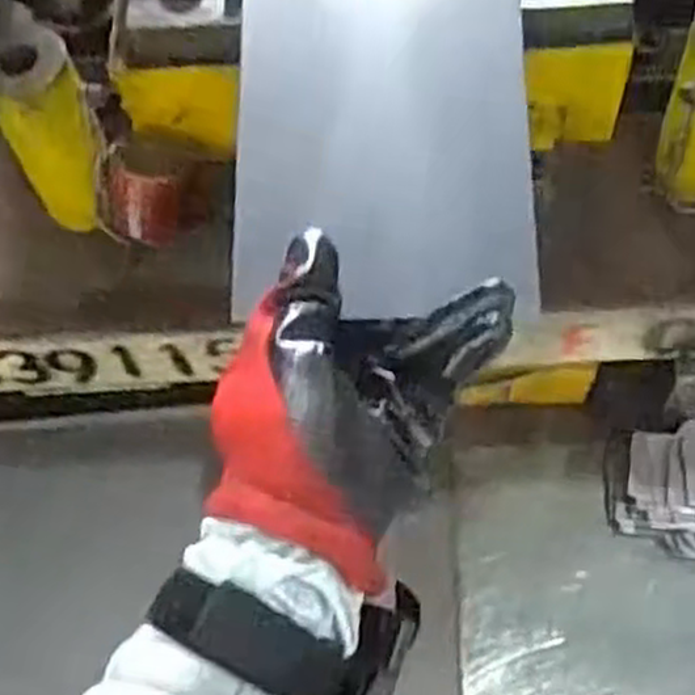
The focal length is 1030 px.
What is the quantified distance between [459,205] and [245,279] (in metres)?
0.093

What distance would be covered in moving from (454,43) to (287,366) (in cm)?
18.0

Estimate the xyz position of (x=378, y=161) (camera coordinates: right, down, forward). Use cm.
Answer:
(1.3, -7.7, 43.7)

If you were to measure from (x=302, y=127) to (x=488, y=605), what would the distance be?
0.880 ft

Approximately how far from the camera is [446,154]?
435mm

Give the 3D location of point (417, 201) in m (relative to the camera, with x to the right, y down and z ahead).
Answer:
(0.029, -0.060, 0.430)

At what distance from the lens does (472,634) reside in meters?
0.538

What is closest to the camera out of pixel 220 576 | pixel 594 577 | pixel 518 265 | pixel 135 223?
pixel 220 576

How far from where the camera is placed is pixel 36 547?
1.775 ft

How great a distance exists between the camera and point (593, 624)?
0.535m

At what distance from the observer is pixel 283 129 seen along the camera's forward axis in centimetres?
44.0

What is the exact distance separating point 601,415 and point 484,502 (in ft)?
0.277

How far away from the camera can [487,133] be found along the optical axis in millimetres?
434

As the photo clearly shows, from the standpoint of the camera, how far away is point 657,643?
52.8cm

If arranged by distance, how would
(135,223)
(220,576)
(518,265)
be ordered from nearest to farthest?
(220,576) → (518,265) → (135,223)

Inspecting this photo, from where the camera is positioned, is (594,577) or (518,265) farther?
(594,577)

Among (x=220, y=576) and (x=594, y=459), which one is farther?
(x=594, y=459)

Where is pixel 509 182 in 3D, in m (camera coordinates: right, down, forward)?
(0.067, -0.067, 0.425)

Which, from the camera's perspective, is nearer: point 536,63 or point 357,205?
point 357,205

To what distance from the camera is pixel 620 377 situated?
1.933 feet

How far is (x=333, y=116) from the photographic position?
44.3cm

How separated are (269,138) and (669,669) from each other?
333 mm

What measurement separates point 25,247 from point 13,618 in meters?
0.190
